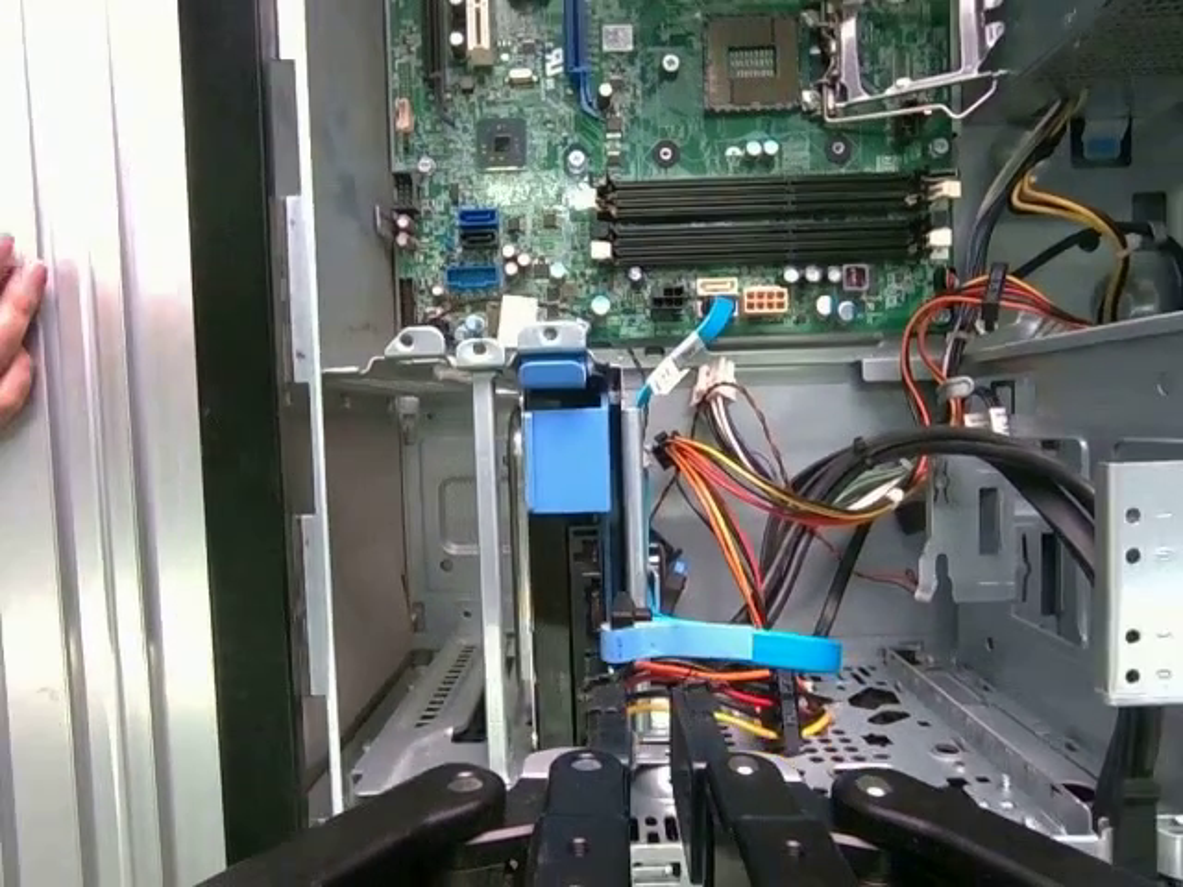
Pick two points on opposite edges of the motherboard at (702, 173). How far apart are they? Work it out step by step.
Real size ~ 23.6 cm
Opposite edges: (394, 173), (945, 173)
Apparent size = 945 - 394 = 551 px
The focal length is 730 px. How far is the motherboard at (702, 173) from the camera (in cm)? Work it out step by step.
Depth = focal length * real size / apparent size = 730 * 23.6 / 551 = 31.3 cm
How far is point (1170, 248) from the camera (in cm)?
32.2
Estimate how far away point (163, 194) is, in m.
0.34
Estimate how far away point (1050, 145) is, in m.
0.30
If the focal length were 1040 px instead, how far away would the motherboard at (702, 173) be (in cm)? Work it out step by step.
Depth = focal length * real size / apparent size = 1040 * 23.6 / 551 = 44.5 cm
